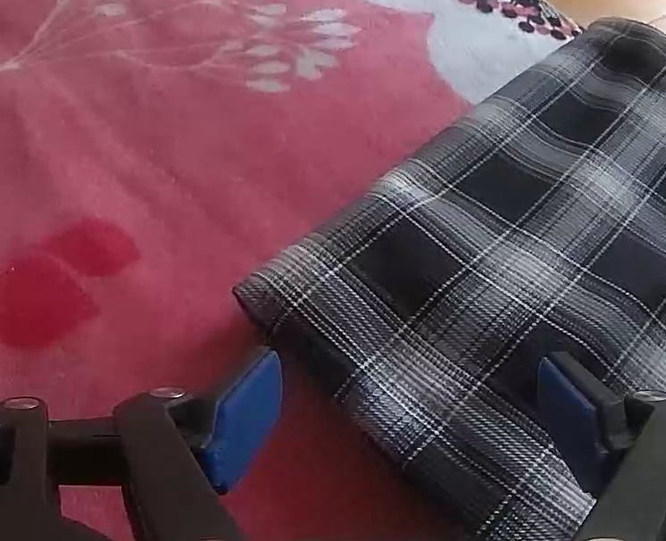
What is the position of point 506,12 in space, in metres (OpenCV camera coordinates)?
(0.094, -0.142, 0.342)

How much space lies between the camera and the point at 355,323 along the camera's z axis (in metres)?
0.213

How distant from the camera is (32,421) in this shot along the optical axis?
0.087m

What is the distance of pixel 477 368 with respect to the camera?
0.668 ft

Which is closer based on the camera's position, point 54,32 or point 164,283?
point 164,283

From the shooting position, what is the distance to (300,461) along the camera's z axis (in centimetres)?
21.2

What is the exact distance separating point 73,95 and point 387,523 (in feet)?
0.778

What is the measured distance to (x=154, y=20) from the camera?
0.330 meters

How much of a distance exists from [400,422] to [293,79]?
177mm

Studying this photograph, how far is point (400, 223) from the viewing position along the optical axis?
23.5 cm

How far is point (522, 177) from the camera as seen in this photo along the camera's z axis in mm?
251

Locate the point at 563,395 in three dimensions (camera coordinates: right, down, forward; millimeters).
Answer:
(40, 23, 112)

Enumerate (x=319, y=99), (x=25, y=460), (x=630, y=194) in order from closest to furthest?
(x=25, y=460) < (x=630, y=194) < (x=319, y=99)

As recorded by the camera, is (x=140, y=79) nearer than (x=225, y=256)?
No

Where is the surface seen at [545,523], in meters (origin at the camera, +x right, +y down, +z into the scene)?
(0.058, 0.074, 0.176)

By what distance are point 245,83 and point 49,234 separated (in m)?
0.114

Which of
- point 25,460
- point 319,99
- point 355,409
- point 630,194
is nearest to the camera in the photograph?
point 25,460

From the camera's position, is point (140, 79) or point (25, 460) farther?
point (140, 79)

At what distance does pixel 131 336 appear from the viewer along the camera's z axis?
236 mm

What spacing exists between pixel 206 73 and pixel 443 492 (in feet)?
0.719

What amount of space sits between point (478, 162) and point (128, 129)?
0.155 m

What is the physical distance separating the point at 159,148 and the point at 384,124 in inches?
3.91

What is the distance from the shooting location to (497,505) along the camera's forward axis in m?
0.180
